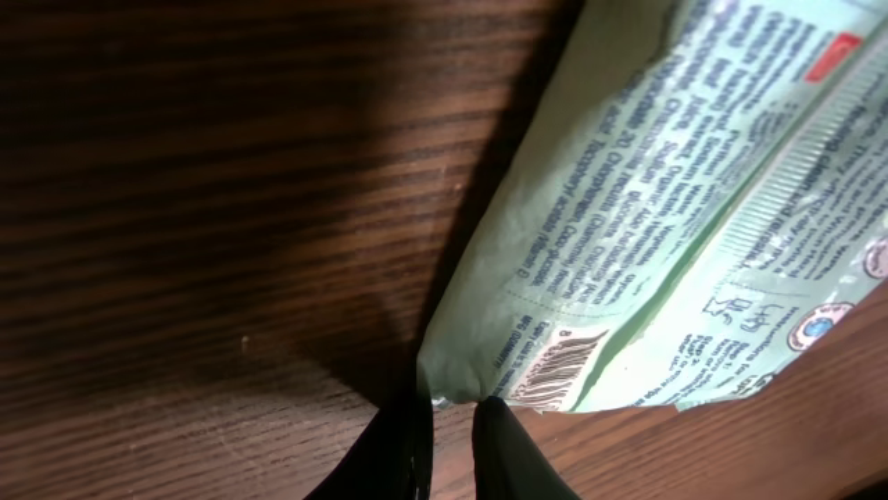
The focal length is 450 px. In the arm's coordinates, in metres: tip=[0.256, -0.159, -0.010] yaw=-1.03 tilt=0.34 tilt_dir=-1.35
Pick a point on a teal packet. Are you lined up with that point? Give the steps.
Teal packet: pixel (676, 250)
Spot straight below the gripper: (439, 404)
Gap right in the picture ≈ 0.033 m
Gap up in the picture ≈ 0.043 m
Picture right, in the arm's axes = (cos(yaw), sin(yaw)) = (cos(-1.03), sin(-1.03)) = (0.515, -0.857)
Picture up, in the arm's axes = (-sin(yaw), cos(yaw)) = (0.857, 0.515)
Move = gap right × picture right + gap up × picture up = 0.033 × (0.515, -0.857) + 0.043 × (0.857, 0.515) = (0.054, -0.006) m
New position = tip + move = (0.256, -0.159) + (0.054, -0.006) = (0.310, -0.165) m
Length of the move = √(0.054² + (-0.006)²) = 0.054 m
Lined up (within 0.02 m)? 0.054 ≥ 0.02, so no
